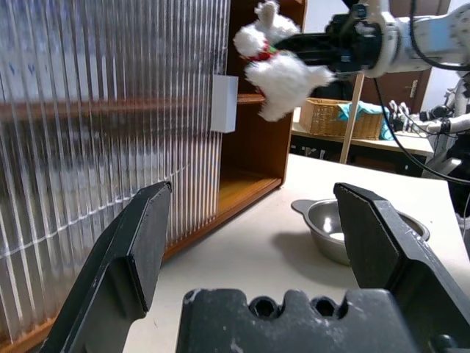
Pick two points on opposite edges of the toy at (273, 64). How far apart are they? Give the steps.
Actual size ≈ 10.6 cm
Endpoints: (245, 25), (302, 103)
Apparent size = √((302 - 245)² + (103 - 25)²) = 97 px
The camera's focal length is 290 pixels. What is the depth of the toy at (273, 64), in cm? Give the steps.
Depth = focal length · actual size / apparent size = 290 · 10.6 / 97 = 31.7 cm
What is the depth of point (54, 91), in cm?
17.9
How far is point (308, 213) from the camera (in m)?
0.363
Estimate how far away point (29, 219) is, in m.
0.183
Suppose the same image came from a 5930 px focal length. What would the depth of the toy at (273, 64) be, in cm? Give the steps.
Depth = focal length · actual size / apparent size = 5930 · 10.6 / 97 = 648.0 cm
